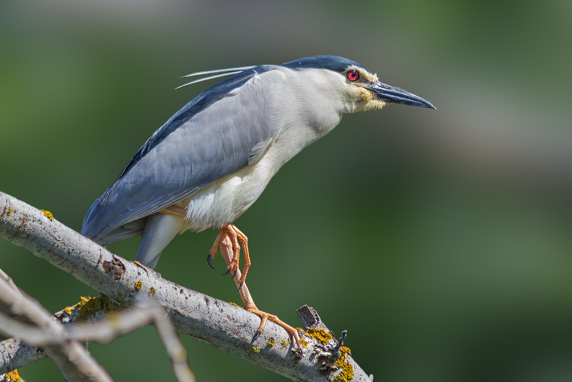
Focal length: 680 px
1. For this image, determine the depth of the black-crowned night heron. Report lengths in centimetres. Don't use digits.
seventy-six centimetres
